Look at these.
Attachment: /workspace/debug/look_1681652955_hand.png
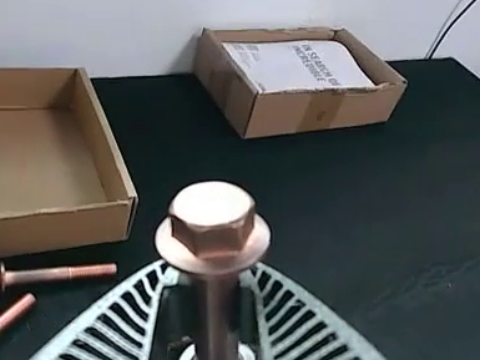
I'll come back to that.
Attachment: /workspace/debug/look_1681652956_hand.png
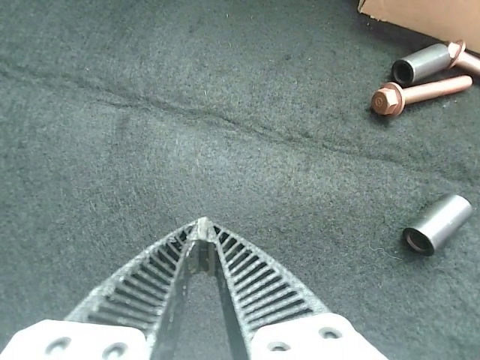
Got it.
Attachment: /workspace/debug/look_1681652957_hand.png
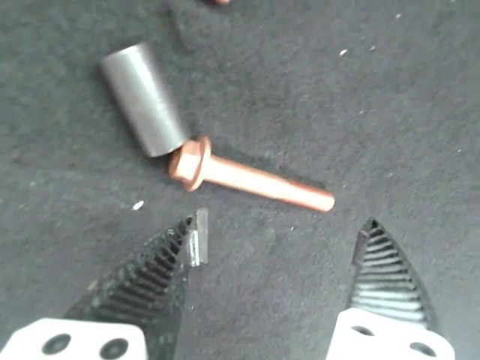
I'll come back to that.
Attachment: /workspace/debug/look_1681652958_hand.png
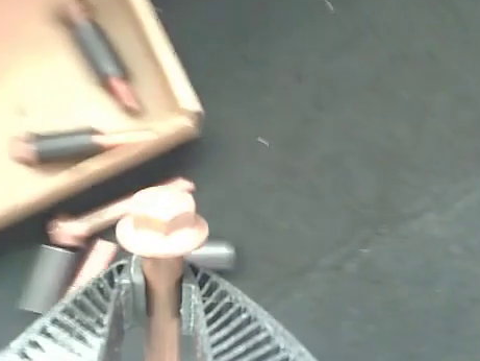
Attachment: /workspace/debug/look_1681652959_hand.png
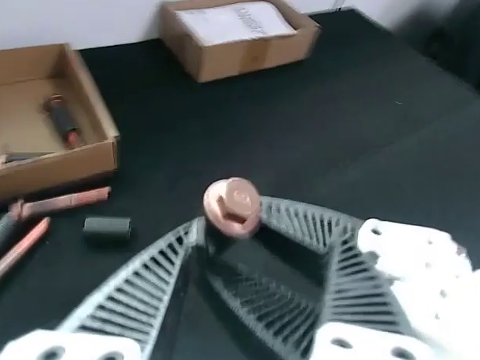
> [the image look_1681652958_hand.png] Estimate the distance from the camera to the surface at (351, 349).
251 mm
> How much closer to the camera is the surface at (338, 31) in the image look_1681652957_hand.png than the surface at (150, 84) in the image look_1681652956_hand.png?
69 mm
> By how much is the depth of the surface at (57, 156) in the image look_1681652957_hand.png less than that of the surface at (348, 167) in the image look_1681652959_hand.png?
264 mm
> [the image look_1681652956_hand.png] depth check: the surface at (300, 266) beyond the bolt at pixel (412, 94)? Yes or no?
No
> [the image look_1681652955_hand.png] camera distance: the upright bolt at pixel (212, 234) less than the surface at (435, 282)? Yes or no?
Yes
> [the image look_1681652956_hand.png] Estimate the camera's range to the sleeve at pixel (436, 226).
166 mm
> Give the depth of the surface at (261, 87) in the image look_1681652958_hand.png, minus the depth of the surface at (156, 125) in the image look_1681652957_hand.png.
146 mm
